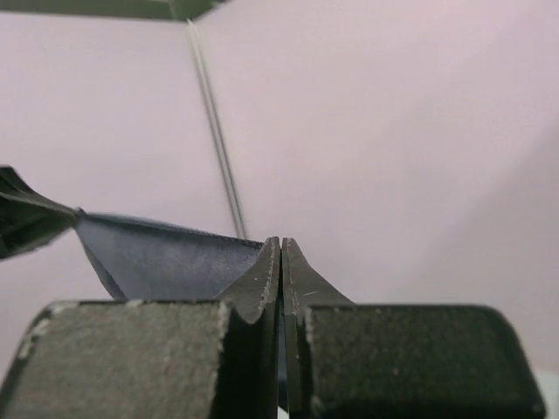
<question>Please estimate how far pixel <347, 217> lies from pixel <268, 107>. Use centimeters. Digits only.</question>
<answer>37.3</answer>
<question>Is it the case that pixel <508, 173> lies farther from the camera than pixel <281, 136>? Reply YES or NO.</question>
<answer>NO.</answer>
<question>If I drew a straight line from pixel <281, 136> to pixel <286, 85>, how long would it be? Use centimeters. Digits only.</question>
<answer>13.7</answer>
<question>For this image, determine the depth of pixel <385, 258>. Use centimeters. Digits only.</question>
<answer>84.1</answer>
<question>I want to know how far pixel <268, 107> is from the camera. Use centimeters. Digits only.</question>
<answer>93.6</answer>
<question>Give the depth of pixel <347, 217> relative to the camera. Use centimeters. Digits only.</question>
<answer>87.6</answer>
